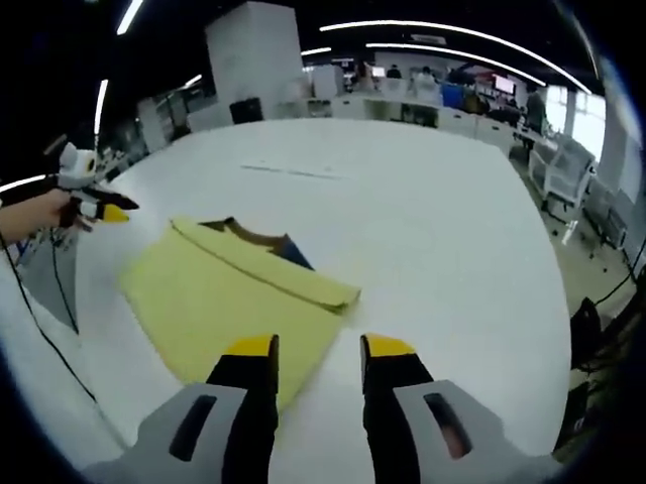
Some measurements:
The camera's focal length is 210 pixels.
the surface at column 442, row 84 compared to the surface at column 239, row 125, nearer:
the surface at column 239, row 125
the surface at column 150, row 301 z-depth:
22 cm
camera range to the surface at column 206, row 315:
20 cm
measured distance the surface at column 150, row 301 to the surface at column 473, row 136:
234 cm
